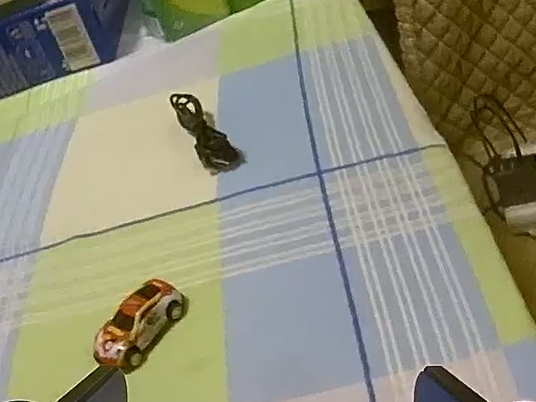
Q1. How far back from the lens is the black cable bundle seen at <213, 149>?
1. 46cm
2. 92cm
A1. 1

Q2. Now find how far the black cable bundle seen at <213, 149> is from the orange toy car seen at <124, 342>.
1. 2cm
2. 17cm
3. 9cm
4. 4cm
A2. 2

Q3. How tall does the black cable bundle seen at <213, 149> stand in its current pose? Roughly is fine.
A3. 2cm

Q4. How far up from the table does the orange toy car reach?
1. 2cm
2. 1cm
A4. 1

